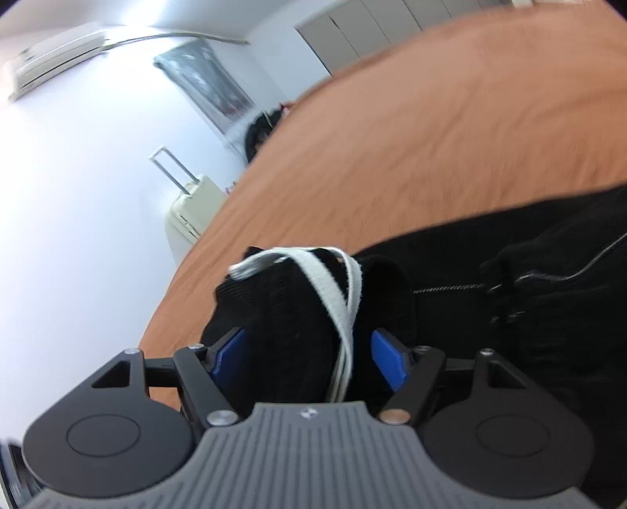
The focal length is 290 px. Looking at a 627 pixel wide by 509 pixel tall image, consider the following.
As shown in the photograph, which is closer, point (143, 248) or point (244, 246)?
point (244, 246)

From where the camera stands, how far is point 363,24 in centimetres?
242.6

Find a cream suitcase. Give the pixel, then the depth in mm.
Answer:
(192, 208), 1671 mm

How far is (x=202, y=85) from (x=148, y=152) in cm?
104.8

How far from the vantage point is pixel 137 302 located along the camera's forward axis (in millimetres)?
1411

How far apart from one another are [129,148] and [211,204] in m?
0.703

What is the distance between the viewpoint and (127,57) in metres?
1.564

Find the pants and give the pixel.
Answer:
(290, 321)

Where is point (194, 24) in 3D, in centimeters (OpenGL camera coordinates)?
(-123.2, 245.7, -211.0)

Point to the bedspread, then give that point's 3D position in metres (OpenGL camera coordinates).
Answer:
[451, 129], at (0.201, 0.195, -0.367)

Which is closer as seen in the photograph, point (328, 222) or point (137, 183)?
point (328, 222)

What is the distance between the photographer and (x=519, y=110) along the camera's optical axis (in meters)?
0.299

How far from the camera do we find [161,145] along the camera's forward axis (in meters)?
1.744

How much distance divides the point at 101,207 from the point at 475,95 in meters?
1.746

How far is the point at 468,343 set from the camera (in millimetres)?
145

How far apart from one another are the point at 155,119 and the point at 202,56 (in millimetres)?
1147

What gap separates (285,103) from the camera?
312.7 cm

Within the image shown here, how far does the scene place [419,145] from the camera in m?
0.388

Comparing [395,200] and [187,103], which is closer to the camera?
[395,200]

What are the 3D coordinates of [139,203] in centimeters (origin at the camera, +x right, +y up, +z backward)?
(-106.1, 36.2, -154.9)
